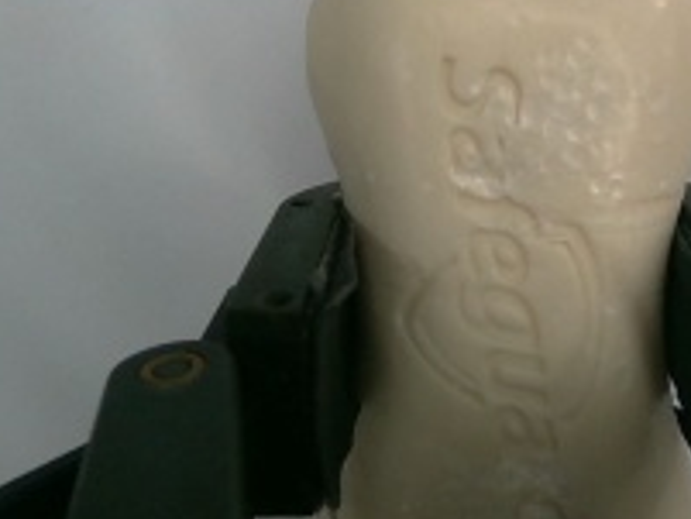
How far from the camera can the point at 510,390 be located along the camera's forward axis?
0.258 feet

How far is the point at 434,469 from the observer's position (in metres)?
0.083

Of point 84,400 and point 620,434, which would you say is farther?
point 84,400

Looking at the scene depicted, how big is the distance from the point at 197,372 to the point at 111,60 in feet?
0.336

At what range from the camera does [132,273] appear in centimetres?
15.2

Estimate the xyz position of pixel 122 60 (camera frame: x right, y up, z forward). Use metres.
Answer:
(-0.044, 0.040, 0.152)

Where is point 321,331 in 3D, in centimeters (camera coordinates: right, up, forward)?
(-0.2, -0.7, 7.3)

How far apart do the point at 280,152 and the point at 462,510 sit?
0.282 feet

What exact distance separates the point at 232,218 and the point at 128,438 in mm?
93

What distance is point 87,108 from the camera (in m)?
0.153

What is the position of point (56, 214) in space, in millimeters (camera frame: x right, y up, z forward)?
(-55, 9, 153)

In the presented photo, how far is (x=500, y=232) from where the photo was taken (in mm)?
74

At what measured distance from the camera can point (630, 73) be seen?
0.069 metres

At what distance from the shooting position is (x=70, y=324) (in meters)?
0.153

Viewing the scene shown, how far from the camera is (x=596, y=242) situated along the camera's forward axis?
0.242 feet

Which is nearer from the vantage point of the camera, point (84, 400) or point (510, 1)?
point (510, 1)

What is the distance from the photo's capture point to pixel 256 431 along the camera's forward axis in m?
0.074

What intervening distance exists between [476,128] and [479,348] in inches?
0.91

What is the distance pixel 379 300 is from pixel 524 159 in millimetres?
23

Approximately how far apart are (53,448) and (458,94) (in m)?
0.117

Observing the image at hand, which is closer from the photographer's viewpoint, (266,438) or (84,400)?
(266,438)
